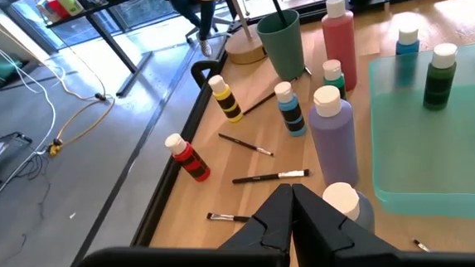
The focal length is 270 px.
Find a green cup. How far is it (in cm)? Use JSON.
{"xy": [279, 37], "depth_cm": 49.5}
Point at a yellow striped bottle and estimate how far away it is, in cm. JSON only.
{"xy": [222, 92], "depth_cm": 50.3}
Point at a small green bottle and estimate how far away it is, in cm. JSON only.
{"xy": [441, 67], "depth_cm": 36.1}
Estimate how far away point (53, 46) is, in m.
4.090
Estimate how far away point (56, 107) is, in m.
3.032
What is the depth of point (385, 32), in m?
0.584
